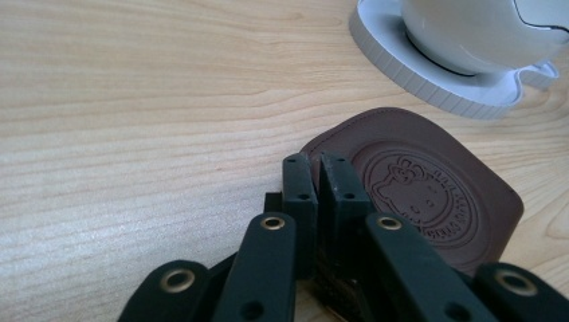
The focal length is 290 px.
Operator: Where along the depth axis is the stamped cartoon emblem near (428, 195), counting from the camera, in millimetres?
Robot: It's about 134 millimetres away.
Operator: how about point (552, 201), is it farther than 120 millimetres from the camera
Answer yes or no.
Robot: yes
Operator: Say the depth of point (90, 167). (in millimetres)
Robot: Maybe 112 millimetres.
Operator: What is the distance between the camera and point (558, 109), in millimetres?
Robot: Its depth is about 300 millimetres.
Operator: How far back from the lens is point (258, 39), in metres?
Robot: It's roughly 0.202 metres from the lens.
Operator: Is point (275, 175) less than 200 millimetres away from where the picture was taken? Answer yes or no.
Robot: yes
